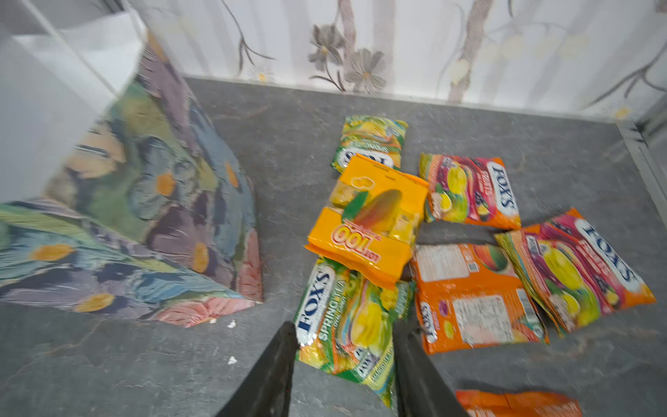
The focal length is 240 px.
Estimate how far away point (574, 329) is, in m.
0.306
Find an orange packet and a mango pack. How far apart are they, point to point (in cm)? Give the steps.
Orange packet: at (476, 295), depth ≈ 30.3 cm
Mango pack: at (372, 223), depth ≈ 33.3 cm
Difference across the image ≈ 15.4 cm
Depth difference = 33.3 - 30.3 = 3.0 cm
Distance = √(difference across the image² + depth difference²) = √(15.4² + 3.0²) = 15.7 cm
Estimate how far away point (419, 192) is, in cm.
35.0
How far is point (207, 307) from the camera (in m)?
0.308
